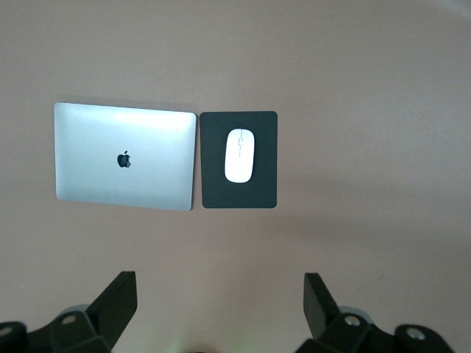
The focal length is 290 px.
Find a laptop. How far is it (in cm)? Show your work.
Position in the image: (121, 156)
Endpoints: (55, 151), (193, 162)
Span in pixels = sqrt((193 - 55)^2 + (162 - 151)^2) = 138 px
True span ≈ 30.4 cm
Depth = focal length * true span / span in pixels = 290 * 30.4 / 138 = 63.9 cm
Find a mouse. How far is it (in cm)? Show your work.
Position in the image: (241, 140)
Endpoints: (237, 182), (241, 128)
Span in pixels = sqrt((241 - 237)^2 + (182 - 128)^2) = 54 px
True span ≈ 11.4 cm
Depth = focal length * true span / span in pixels = 290 * 11.4 / 54 = 61.2 cm
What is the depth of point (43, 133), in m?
0.61
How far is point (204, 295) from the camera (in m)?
0.67
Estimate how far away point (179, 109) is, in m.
0.60
